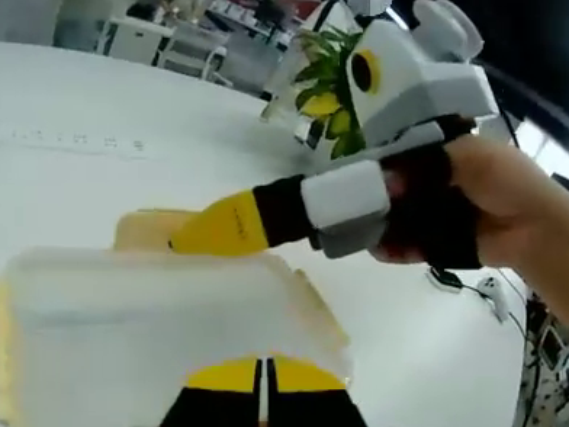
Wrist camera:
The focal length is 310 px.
Can you see whether point (354, 346) or point (93, 342) is farther from the camera?
(A) point (354, 346) (B) point (93, 342)
Answer: A
Quick one: depth of point (154, 105)?
(A) 1094 millimetres (B) 531 millimetres (C) 258 millimetres (D) 125 millimetres
Answer: B
Distance of point (309, 230) from the lens?
(A) 181 millimetres (B) 112 millimetres
Answer: B
distance from camera to point (163, 190)?
(A) 231 millimetres (B) 454 millimetres (C) 324 millimetres (D) 636 millimetres
Answer: C
Point (501, 355) or point (489, 421), which one's closer?
(A) point (501, 355) (B) point (489, 421)
Answer: B
